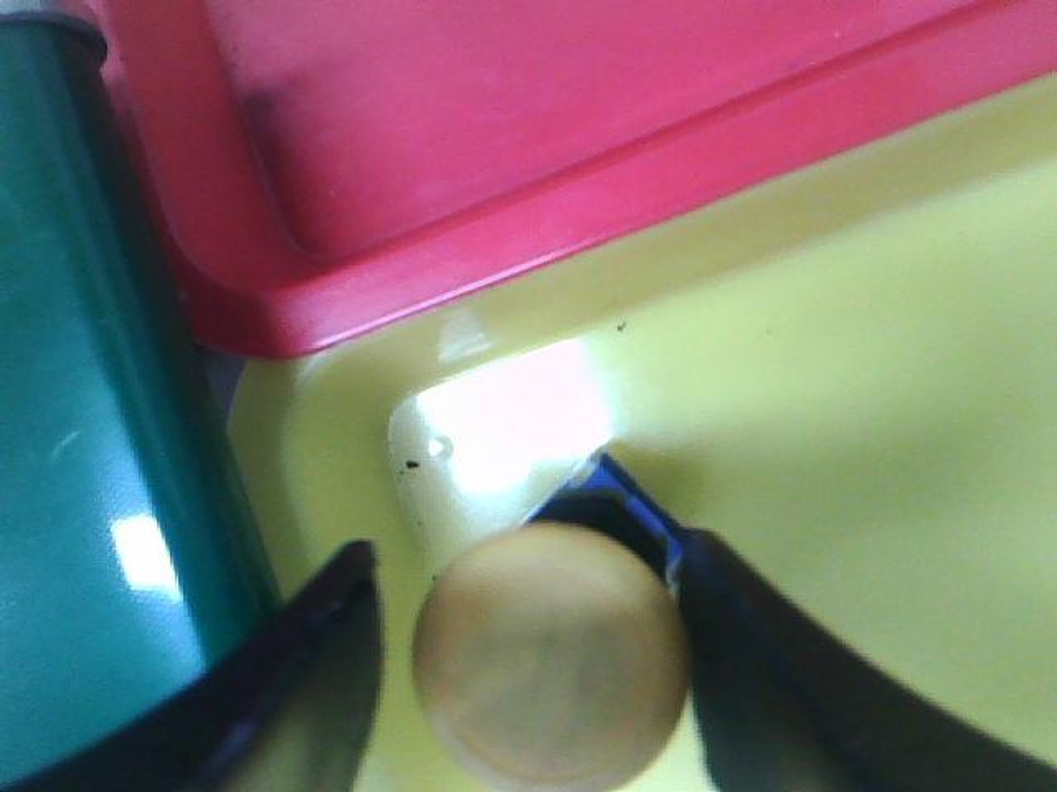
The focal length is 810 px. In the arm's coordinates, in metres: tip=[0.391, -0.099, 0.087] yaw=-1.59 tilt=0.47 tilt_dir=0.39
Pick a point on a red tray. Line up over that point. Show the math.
Red tray: pixel (357, 164)
Where the gripper would land: (544, 599)
Gap right in the picture ≈ -0.056 m
Gap up in the picture ≈ 0.089 m
Picture right, in the arm's axes = (cos(yaw), sin(yaw)) = (cos(-1.59), sin(-1.59)) = (-0.019, -1.000)
Picture up, in the arm's axes = (-sin(yaw), cos(yaw)) = (1.000, -0.019)
Move = gap right * picture right + gap up * picture up = -0.056 * (-0.019, -1.000) + 0.089 * (1.000, -0.019) = (0.090, 0.054) m
Goal = tip + move = (0.391, -0.099) + (0.090, 0.054) = (0.481, -0.045) m
Distance to move = sqrt(0.090^2 + 0.054^2) = 0.105 m
Lined up before moving (within 0.02 m)? 0.105 >= 0.02, so no
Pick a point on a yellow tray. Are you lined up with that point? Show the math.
Yellow tray: pixel (816, 358)
Where the gripper would land: (544, 599)
Gap right in the picture ≈ 0.047 m
Gap up in the picture ≈ 0.039 m
Picture right, in the arm's axes = (cos(yaw), sin(yaw)) = (cos(-1.59), sin(-1.59)) = (-0.019, -1.000)
Picture up, in the arm's axes = (-sin(yaw), cos(yaw)) = (1.000, -0.019)
Move = gap right * picture right + gap up * picture up = 0.047 * (-0.019, -1.000) + 0.039 * (1.000, -0.019) = (0.038, -0.048) m
Goal = tip + move = (0.391, -0.099) + (0.038, -0.048) = (0.429, -0.147) m
Distance to move = sqrt(0.038^2 + (-0.048)^2) = 0.061 m
Lined up (within 0.02 m)? 0.061 >= 0.02, so no
